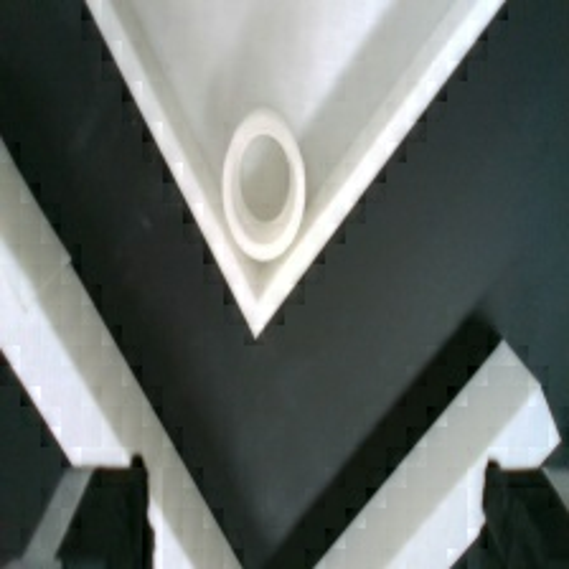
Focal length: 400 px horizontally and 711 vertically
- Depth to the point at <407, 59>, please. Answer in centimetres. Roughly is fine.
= 18
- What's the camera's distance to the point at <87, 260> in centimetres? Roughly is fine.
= 19
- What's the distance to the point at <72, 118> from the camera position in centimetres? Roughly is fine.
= 18
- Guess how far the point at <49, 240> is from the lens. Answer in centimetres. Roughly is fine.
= 18
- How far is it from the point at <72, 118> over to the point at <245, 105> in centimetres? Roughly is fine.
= 8
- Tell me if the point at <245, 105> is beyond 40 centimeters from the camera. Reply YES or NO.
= NO
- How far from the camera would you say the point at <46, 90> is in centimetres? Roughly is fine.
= 18
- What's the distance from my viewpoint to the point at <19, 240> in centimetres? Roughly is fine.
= 17
